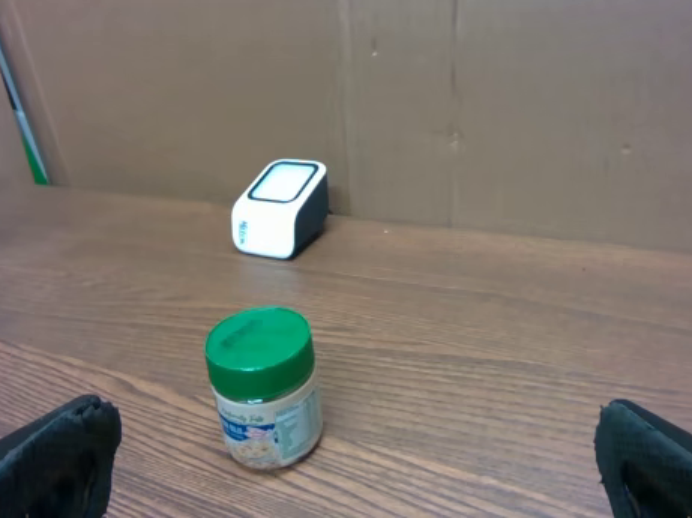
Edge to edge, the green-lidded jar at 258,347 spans 2.4 inches.
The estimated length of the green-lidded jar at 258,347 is 3.9 inches.
